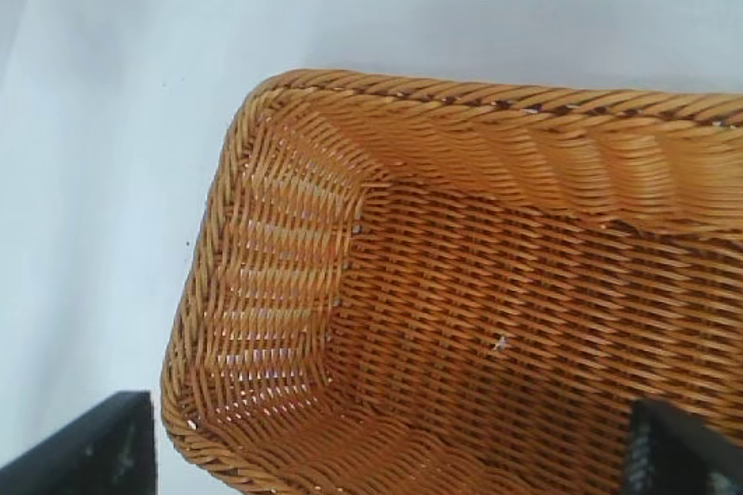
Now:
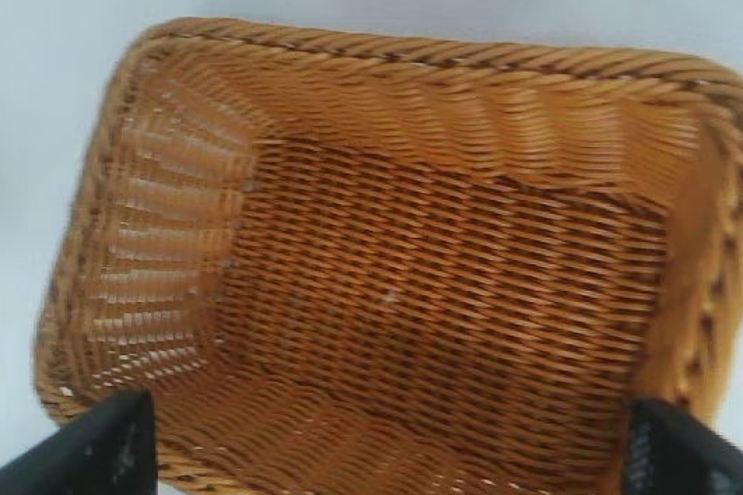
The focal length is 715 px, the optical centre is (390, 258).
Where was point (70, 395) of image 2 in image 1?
[195, 428]
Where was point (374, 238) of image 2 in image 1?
[483, 281]
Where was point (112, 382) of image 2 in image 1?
[233, 417]
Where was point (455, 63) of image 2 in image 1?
[569, 110]
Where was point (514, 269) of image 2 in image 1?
[633, 317]
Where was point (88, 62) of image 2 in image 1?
[212, 110]
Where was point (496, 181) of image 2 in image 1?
[609, 225]
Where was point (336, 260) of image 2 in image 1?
[445, 303]
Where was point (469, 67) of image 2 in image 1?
[584, 114]
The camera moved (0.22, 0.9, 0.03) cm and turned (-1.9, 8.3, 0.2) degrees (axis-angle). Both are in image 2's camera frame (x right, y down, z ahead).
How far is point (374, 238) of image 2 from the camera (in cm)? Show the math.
Match in image 1: (483, 281)
Lens distortion: small
Corrected for the turn = (483, 281) rotated by (1.9, -8.3, -0.2) degrees = (379, 257)
Parallax in y = 257 − 238 = 19 px
Pixels from centre = 257 − 258 = -1 px
Depth = (focal length × move down − pixels from centre × move ahead) ÷ parallax = (715 × 0.9 − (-1) × 0.03) ÷ 19 = (643.5 − (-0.03)) ÷ 19 = 643.53 ÷ 19 = 33.9 cm
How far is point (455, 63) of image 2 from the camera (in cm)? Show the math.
Match in image 1: (569, 110)
Lens distortion: small
Corrected for the turn = (569, 110) rotated by (1.9, -8.3, -0.2) degrees = (462, 89)
Parallax in y = 89 − 63 = 26 px
Pixels from centre = 89 − 258 = -169 px
Depth = (focal length × move down − pixels from centre × move ahead) ÷ parallax = (715 × 0.9 − (-169) × 0.03) ÷ 26 = (643.5 − (-5.07)) ÷ 26 = 648.57 ÷ 26 = 24.9 cm
